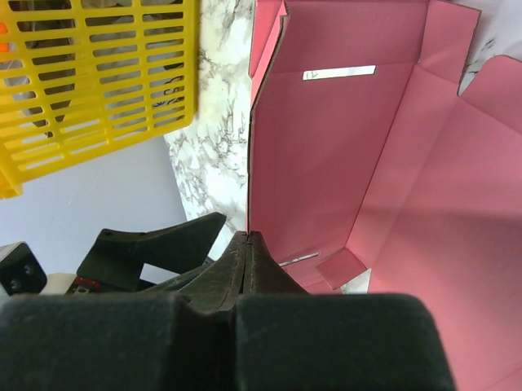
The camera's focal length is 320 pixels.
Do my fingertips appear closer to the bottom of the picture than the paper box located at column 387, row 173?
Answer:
yes
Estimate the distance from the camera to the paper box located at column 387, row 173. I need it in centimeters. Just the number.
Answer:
17.0
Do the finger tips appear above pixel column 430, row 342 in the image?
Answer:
yes
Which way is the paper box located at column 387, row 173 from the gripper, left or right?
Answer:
right
